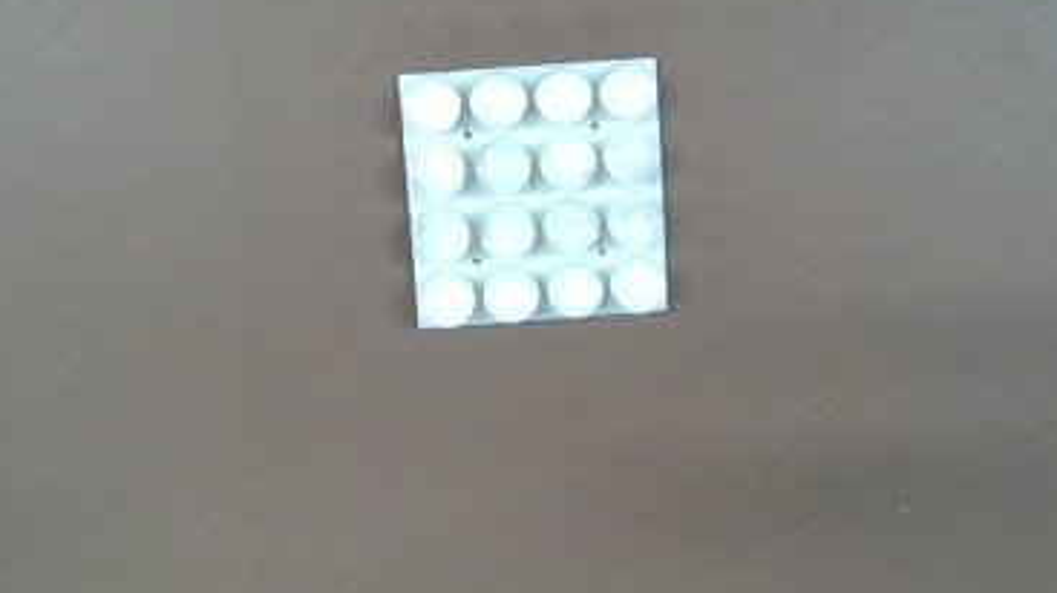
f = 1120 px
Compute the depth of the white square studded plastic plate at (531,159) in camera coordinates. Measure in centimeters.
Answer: 55.4 cm
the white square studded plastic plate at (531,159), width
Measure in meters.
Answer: 0.126 m
